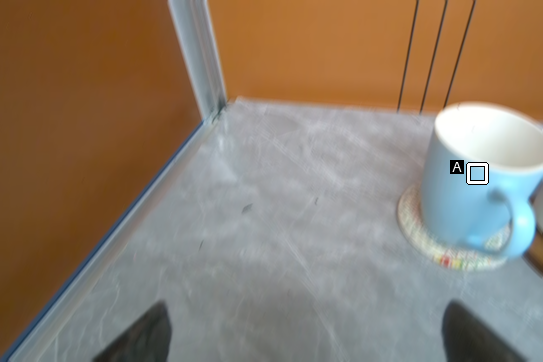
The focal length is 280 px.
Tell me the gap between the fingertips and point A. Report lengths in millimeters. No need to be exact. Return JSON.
{"answer_mm": 162}
